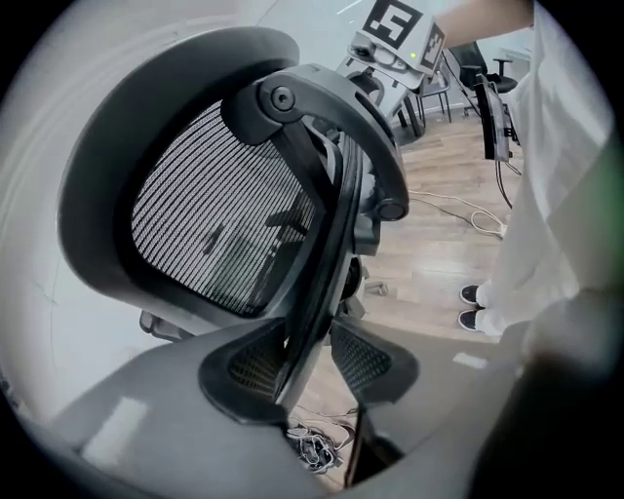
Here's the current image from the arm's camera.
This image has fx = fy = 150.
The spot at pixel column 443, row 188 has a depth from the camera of 0.858 m.
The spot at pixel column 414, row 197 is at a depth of 1.000 m.
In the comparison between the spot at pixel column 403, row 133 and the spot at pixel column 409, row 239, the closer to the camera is the spot at pixel column 409, row 239.
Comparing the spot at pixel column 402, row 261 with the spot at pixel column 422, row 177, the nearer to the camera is the spot at pixel column 402, row 261.
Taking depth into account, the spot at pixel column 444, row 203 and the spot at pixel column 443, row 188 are 0.152 m apart.
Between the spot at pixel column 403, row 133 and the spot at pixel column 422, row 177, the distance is 0.944 m.
